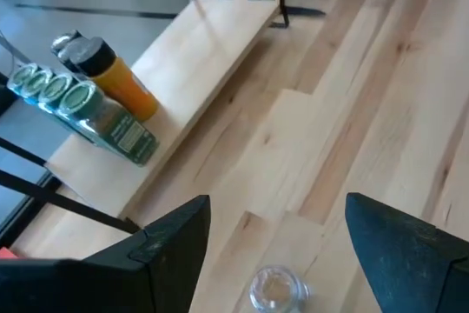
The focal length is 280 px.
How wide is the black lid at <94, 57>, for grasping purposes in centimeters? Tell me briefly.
It's about 4.2 centimetres across.
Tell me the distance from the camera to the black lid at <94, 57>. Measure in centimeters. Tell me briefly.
31.7 centimetres.
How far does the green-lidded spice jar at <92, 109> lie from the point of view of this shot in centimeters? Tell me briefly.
I'd say 28.1 centimetres.
